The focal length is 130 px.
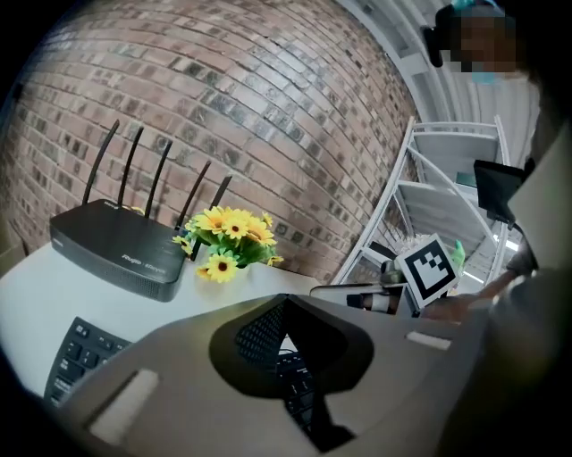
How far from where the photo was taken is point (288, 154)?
403 mm

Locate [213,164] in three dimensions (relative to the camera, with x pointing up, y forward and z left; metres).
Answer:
(0.174, 0.329, 0.198)

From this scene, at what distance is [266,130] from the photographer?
35.4 cm

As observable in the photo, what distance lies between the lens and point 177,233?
0.858 feet

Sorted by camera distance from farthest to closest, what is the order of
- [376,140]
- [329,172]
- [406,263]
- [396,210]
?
[396,210]
[376,140]
[329,172]
[406,263]

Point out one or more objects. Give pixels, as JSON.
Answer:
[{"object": "sunflowers", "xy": [227, 240]}]

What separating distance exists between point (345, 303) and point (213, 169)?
0.42m

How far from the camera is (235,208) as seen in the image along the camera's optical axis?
15.43 inches

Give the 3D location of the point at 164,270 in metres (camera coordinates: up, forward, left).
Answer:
(-0.065, 0.155, 0.179)

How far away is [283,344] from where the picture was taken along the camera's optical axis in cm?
20.2

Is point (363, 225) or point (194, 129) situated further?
point (363, 225)

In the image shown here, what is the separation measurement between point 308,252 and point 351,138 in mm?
522

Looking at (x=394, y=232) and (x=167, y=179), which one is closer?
(x=167, y=179)

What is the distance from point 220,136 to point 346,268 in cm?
74.0

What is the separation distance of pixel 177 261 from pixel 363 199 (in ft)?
2.41

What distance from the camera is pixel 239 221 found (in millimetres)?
202

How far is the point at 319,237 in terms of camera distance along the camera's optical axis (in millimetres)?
564

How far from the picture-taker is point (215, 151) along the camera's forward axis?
0.32m
